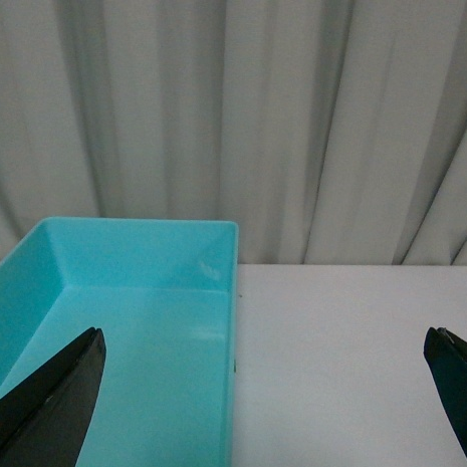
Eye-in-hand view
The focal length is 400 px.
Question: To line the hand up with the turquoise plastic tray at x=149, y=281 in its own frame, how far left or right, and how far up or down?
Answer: Shift 10.6 centimetres to the left and 23.4 centimetres down.

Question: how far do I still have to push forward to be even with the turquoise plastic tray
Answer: 35.7 centimetres more.

